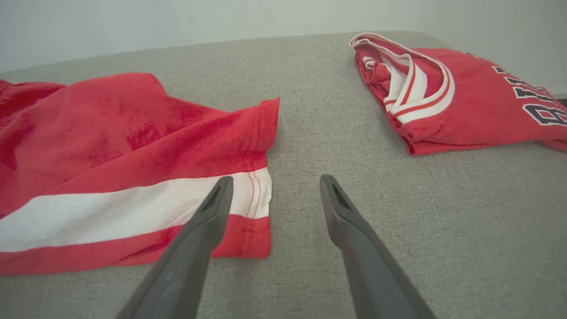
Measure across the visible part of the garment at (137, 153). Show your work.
Actual span ~ 13.2 cm
Edge pixels: (135, 73), (142, 263)
Span in pixels = sqrt((142 - 135)**2 + (263 - 73)**2) = 190 px
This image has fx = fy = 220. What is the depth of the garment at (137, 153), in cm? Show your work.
Distance from the camera = focal length * actual span / span in pixels = 220 * 13.2 / 190 = 15.3 cm
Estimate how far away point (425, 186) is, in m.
0.17
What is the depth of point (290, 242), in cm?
15.0
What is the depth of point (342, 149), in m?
0.19
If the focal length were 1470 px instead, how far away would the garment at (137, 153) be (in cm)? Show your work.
Distance from the camera = focal length * actual span / span in pixels = 1470 * 13.2 / 190 = 102.1 cm
